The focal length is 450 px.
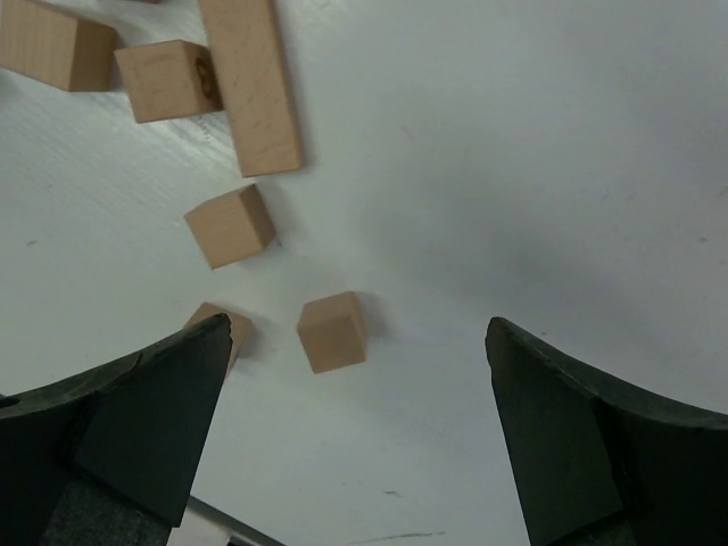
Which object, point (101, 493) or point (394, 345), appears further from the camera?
point (394, 345)

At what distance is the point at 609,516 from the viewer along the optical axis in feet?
0.234

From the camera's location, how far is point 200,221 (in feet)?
0.693

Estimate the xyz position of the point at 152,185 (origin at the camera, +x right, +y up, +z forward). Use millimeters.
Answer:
(-115, 44, 233)

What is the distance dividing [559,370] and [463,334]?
0.172 meters

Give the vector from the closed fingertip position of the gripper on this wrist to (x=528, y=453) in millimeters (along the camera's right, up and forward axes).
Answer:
(43, -26, -41)

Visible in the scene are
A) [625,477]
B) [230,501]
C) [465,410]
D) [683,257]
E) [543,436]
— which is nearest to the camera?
[625,477]

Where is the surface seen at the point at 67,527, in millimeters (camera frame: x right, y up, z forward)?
(-52, -43, 75)

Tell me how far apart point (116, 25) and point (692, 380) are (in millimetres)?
375

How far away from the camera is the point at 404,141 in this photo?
226mm

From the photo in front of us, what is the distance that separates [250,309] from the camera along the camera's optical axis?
26.0cm

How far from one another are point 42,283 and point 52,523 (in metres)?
0.230

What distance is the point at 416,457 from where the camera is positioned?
11.88 inches

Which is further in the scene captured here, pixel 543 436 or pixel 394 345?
pixel 394 345

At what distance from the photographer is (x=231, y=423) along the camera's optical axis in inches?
11.46

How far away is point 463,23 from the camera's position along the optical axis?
20.5cm

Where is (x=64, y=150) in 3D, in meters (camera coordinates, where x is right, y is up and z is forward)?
(-0.158, 0.061, 0.226)

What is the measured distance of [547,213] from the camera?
23.9 centimetres

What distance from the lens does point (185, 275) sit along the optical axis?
0.252 meters

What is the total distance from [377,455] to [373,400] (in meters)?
0.045

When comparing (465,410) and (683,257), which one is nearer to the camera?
(683,257)

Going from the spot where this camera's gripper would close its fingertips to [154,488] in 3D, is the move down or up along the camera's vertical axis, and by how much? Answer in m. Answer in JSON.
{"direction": "down", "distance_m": 0.030}

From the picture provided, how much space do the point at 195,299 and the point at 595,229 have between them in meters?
0.228

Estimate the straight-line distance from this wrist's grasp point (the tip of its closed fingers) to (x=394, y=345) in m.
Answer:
0.124

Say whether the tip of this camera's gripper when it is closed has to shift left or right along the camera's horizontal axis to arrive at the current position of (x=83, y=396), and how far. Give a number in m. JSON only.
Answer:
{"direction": "left", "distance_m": 0.047}

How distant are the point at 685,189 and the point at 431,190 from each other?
5.29 inches

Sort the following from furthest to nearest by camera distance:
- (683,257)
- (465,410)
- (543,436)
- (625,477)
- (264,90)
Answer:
1. (465,410)
2. (683,257)
3. (264,90)
4. (543,436)
5. (625,477)
